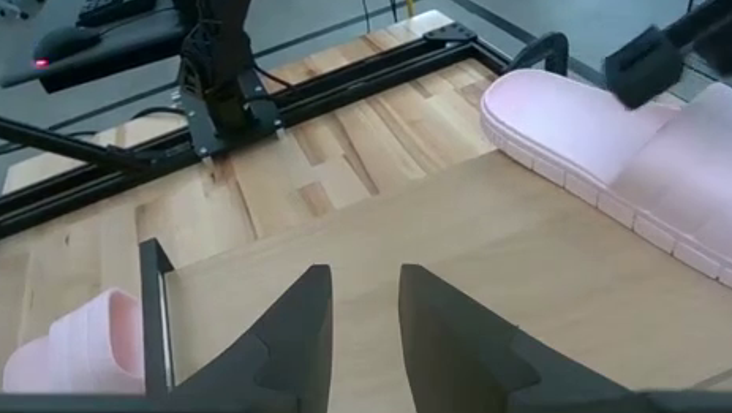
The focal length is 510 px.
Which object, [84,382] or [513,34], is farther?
[513,34]

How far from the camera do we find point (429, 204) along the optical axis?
0.364 m

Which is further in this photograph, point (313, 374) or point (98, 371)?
point (98, 371)

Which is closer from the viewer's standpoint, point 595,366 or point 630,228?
point 595,366

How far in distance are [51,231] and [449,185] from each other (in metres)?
0.552

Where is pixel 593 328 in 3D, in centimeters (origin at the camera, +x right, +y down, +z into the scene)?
(12.0, 6.4, 28.3)

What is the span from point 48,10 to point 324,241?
1068 millimetres

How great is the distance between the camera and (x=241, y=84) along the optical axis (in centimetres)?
75.9

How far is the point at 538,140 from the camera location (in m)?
0.370

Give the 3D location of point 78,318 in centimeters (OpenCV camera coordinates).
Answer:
(-26.4, 10.3, 45.1)

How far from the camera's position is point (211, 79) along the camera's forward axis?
2.131 feet

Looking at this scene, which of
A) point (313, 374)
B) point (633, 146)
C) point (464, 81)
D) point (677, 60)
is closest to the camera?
point (313, 374)

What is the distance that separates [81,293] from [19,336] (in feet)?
0.243

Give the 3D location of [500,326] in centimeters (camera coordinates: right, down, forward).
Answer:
(2.0, 1.8, 7.9)

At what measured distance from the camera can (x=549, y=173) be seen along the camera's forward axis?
0.363 m

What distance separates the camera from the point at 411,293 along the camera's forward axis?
95mm

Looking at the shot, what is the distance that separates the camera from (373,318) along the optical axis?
0.305 m

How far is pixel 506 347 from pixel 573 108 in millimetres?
356

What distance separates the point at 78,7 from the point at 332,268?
1.017 metres

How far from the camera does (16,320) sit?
546 mm

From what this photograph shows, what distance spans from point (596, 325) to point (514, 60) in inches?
19.81

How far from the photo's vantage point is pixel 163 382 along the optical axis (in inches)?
10.72

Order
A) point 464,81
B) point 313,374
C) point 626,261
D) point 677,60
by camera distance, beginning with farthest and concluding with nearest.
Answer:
1. point 464,81
2. point 626,261
3. point 677,60
4. point 313,374
